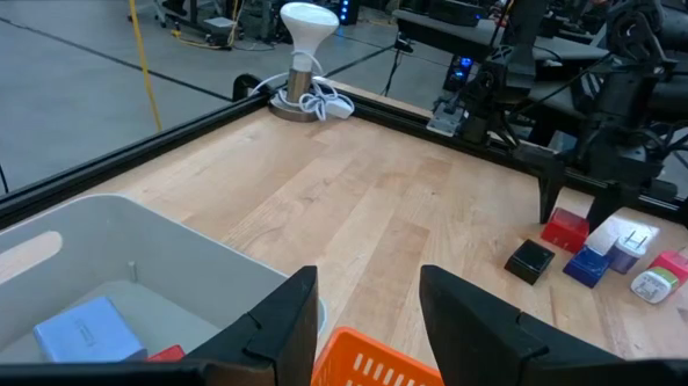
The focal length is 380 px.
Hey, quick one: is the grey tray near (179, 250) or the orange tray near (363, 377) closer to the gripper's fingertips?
the orange tray
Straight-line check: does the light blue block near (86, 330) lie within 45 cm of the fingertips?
yes
